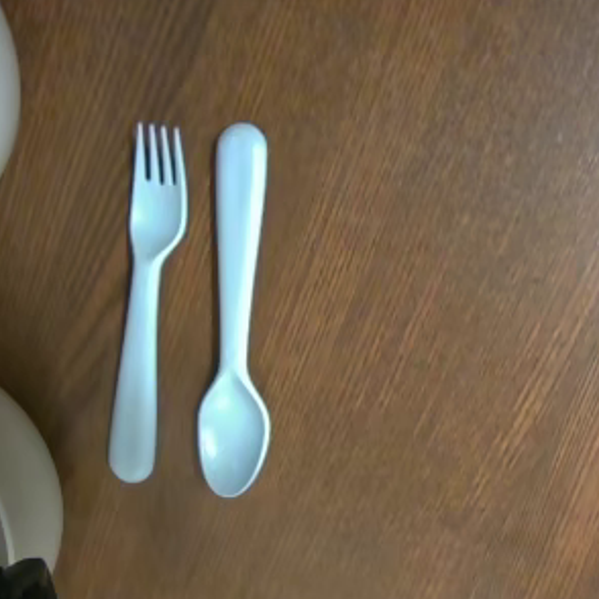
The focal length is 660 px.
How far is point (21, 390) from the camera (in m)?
0.317
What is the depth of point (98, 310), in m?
0.305
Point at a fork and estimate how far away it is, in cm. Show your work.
Pixel: (157, 223)
Edges: (135, 482), (165, 127)
Apparent size = √((165 - 135)² + (482 - 127)²) = 356 px
Actual size ≈ 16.2 cm
Depth = focal length × actual size / apparent size = 660 × 16.2 / 356 = 30.0 cm
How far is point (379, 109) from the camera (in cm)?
27.4
